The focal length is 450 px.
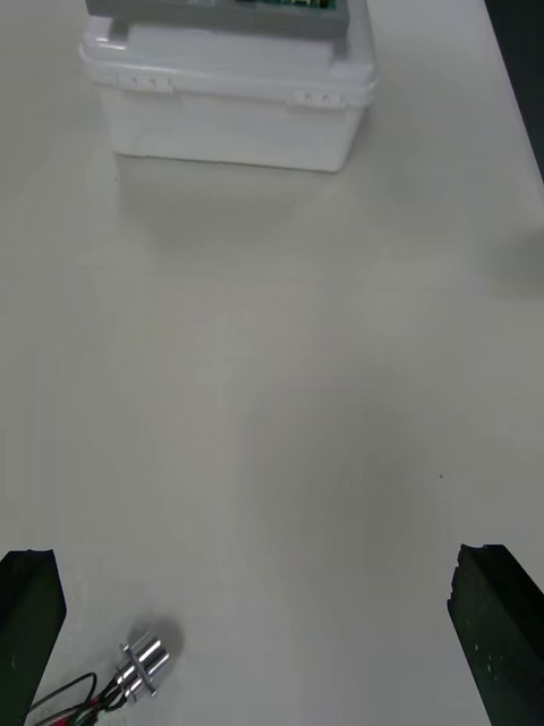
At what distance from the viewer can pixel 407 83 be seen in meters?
0.54

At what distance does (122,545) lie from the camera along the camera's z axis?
297mm

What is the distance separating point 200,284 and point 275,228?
96 mm

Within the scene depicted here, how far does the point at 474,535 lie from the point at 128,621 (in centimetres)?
24.7

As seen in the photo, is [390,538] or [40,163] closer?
[390,538]

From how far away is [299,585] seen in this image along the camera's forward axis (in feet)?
0.98

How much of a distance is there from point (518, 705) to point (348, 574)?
24.0cm

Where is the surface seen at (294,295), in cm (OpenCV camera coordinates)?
(2.3, -5.8, 39.6)

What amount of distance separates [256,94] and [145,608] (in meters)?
0.40

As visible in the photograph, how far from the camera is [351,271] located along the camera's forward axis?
1.356 ft

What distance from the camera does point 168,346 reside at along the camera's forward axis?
1.187 ft

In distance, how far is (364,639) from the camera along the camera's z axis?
0.29 m

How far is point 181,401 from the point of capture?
344 millimetres

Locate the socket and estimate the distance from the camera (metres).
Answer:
(143, 666), 0.263 metres

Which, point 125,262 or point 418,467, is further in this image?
point 125,262

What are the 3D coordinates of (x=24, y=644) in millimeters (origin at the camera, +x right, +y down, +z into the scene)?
(-46, 53, 83)

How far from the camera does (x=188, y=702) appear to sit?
0.27 m

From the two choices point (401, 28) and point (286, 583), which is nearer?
point (286, 583)
